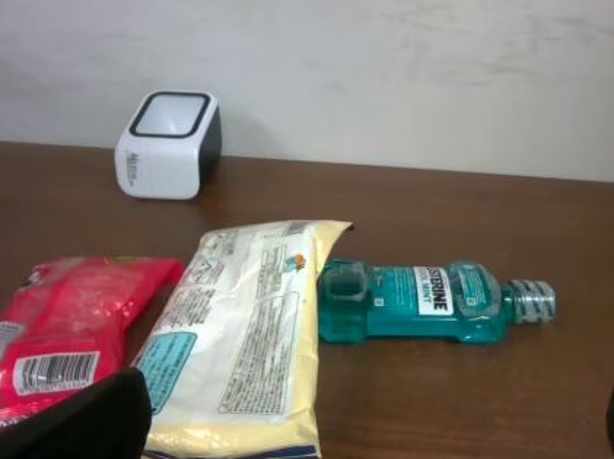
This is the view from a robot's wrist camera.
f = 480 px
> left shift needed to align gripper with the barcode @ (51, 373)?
Yes.
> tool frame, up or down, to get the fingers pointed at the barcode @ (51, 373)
down
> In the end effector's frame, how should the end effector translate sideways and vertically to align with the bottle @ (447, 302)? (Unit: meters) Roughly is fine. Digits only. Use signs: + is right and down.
[0.05, 0.12]
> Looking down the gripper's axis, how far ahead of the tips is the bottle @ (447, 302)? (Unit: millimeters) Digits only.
208
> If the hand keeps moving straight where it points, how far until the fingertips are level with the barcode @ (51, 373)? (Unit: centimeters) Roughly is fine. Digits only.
13
